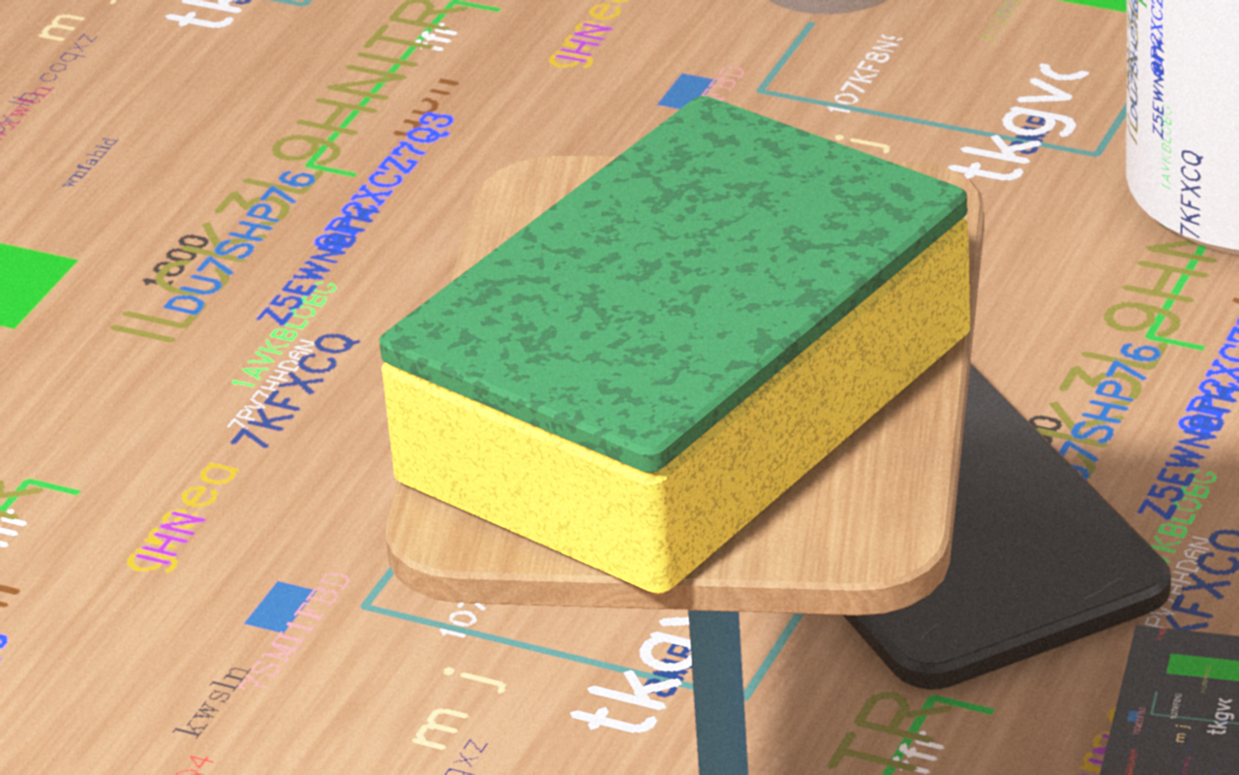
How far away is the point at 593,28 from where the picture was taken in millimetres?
1372

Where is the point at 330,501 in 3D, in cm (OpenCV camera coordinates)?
(-7.6, 3.0, 118.8)

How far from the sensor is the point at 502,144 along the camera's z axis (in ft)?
4.34

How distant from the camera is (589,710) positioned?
43.79 inches

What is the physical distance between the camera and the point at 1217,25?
120.6 cm

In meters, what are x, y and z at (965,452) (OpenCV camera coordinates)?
(0.090, 0.017, 1.174)

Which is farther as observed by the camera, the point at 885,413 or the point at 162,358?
the point at 162,358

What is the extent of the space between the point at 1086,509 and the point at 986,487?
2.7 cm

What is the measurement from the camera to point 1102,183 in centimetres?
128.7

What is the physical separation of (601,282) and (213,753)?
25.2 centimetres

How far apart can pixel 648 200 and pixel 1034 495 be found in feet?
0.86

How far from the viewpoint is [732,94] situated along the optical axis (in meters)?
1.34

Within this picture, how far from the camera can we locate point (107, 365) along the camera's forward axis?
1.24m

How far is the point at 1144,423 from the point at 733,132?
282mm

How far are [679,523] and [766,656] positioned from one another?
0.26 metres

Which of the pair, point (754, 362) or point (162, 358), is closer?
point (754, 362)

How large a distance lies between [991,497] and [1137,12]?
0.16 metres

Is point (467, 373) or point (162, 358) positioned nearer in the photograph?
point (467, 373)

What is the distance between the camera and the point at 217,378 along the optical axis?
1.24 metres

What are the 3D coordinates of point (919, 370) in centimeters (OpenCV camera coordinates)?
(6.2, -0.3, 92.8)

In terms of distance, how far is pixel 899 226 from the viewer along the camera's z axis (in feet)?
2.99
